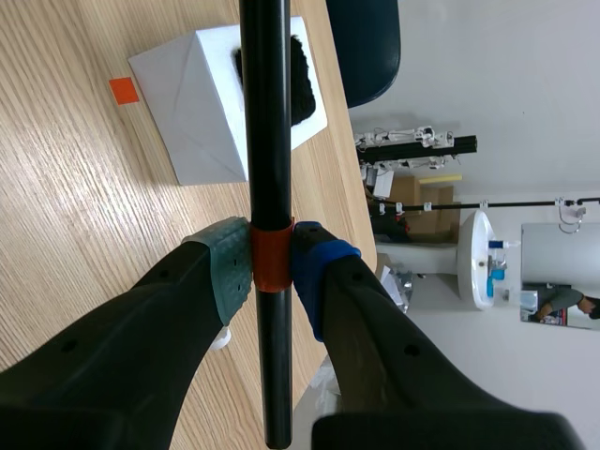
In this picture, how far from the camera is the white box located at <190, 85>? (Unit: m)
0.266 meters
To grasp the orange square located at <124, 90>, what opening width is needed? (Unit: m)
0.018 meters
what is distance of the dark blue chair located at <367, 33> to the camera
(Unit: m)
0.605 meters
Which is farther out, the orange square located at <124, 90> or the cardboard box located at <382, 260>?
the cardboard box
